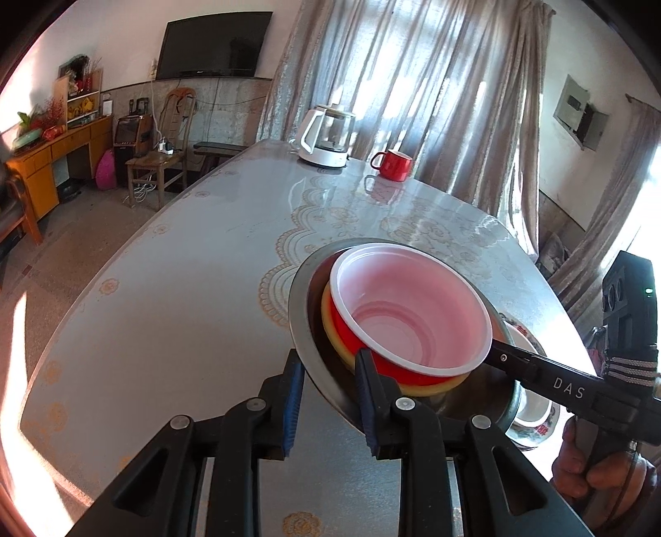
Query: What's the depth of the steel bowl at (300, 298) in this frame? In meters, please.
Result: 0.14
Query: What's the depth of the spot at (480, 127) in this frame? In meters, please.
Result: 1.33
Query: What's the depth of the white kettle at (326, 136) in this frame? In meters, please.
Result: 0.58
Query: What's the depth of the yellow bowl at (333, 331) in this frame? In meters, please.
Result: 0.13
